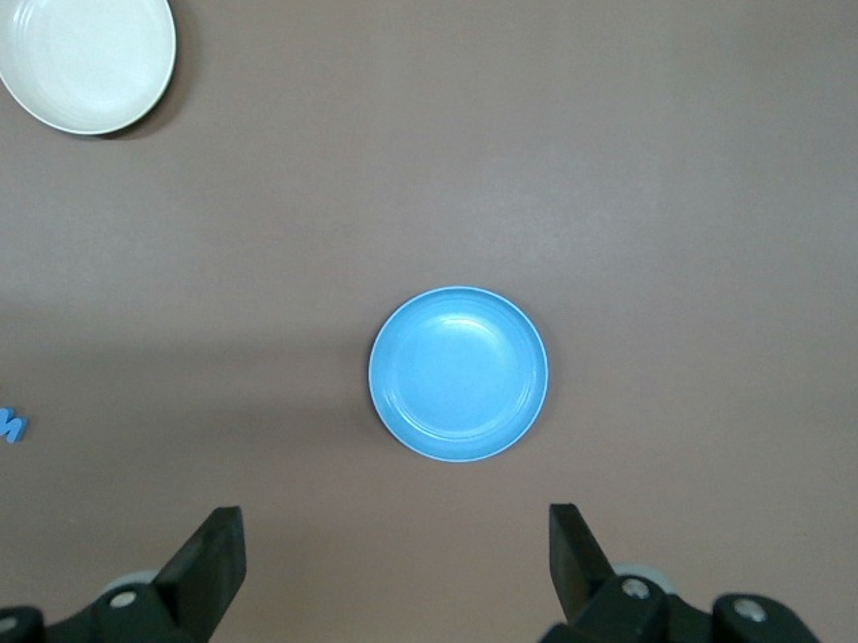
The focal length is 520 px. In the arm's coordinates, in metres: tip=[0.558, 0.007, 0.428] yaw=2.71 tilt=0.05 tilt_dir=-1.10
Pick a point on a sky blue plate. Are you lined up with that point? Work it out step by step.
Sky blue plate: pixel (457, 361)
Where the gripper would land: (434, 345)
Offset right in the picture ≈ 0.026 m
Offset up in the picture ≈ -0.019 m
Picture right, in the arm's axes = (cos(yaw), sin(yaw)) = (cos(2.71), sin(2.71)) = (-0.908, 0.418)
Picture up, in the arm's axes = (-sin(yaw), cos(yaw)) = (-0.418, -0.908)
Move = offset right · picture right + offset up · picture up = 0.026 · (-0.908, 0.418) + (-0.019) · (-0.418, -0.908) = (-0.016, 0.028) m
Goal = tip + move = (0.558, 0.007) + (-0.016, 0.028) = (0.542, 0.035) m
Distance to move = √((-0.016)² + 0.028²) = 0.032 m
Lined up (within 0.02 m)? 0.032 ≥ 0.02, so no
